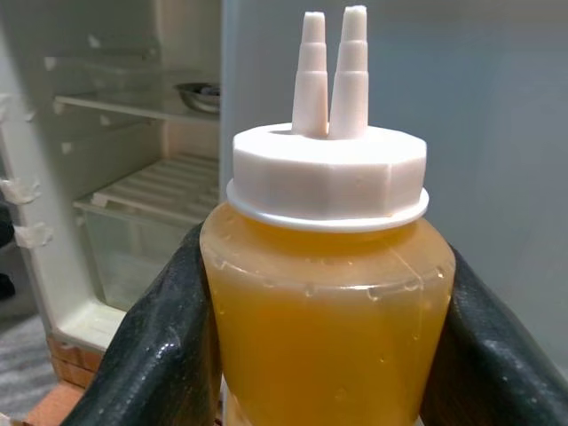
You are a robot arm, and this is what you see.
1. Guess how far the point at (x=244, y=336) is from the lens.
6.1cm.
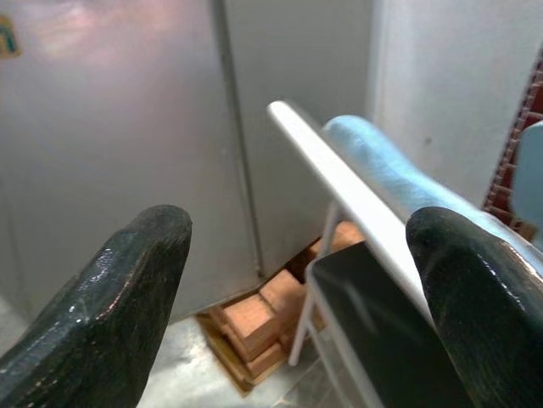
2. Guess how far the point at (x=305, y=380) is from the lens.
86.9cm.
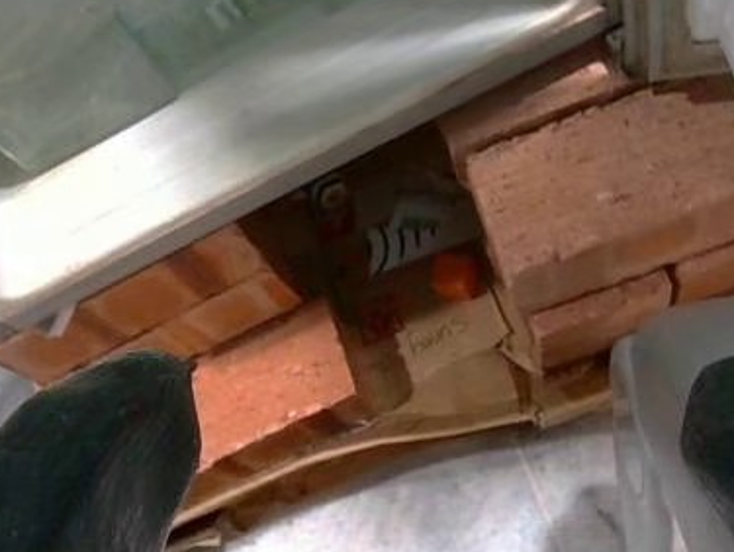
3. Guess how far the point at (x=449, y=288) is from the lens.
66.8cm.
